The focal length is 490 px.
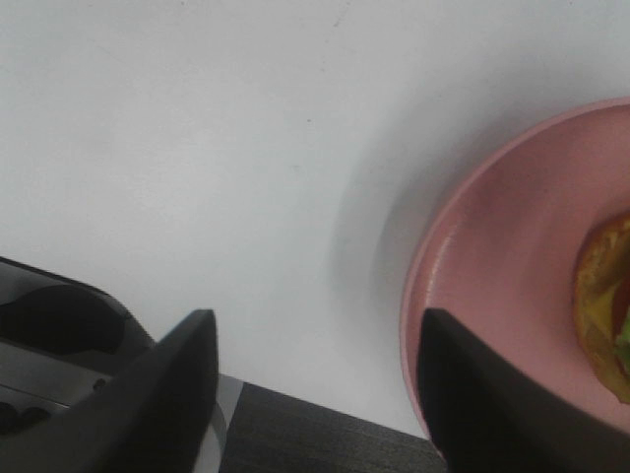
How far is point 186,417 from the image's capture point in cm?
9.7

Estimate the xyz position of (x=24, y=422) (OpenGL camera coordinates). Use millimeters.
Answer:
(-263, -185, -449)

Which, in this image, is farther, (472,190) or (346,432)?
(346,432)

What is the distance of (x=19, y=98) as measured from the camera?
24.7 centimetres

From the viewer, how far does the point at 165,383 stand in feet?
0.276

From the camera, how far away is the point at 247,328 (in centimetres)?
26.2

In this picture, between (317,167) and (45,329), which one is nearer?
(317,167)

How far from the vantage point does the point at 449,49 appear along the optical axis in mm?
247

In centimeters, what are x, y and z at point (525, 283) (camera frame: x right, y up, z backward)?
(10.9, -3.4, -25.7)

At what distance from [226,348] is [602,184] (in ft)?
0.692

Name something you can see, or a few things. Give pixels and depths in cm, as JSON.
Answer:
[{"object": "pink plate", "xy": [492, 247], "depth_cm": 25.3}, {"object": "burger", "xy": [602, 306], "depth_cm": 24.8}]

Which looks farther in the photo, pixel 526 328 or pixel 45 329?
pixel 45 329

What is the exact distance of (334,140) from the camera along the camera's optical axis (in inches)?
9.88

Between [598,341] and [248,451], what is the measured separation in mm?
895

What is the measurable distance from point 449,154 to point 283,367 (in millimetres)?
142

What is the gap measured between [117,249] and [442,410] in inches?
7.98

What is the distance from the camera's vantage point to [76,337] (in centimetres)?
54.2

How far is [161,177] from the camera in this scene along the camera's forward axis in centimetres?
25.3
